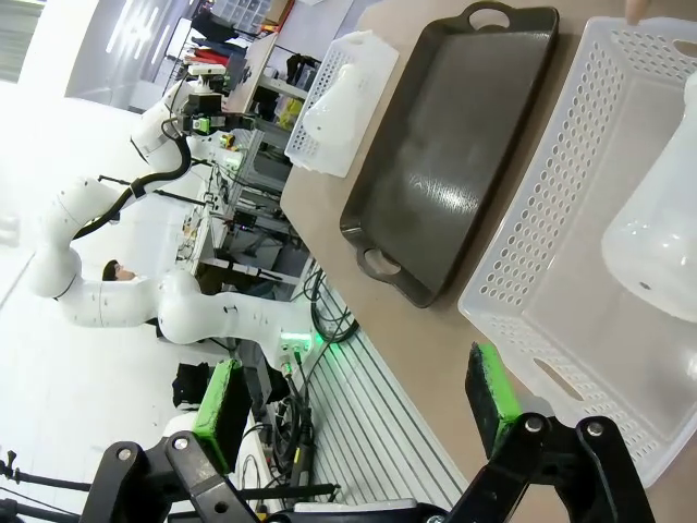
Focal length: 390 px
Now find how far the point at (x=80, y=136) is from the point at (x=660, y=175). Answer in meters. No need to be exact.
approximately 4.64m
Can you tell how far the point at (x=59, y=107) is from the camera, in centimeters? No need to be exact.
approximately 307cm
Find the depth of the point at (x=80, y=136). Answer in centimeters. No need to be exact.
approximately 336cm
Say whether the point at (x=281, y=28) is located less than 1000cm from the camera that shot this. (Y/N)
Y
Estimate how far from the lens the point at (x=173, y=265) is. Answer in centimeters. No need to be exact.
approximately 261cm
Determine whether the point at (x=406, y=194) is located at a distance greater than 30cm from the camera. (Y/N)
Y
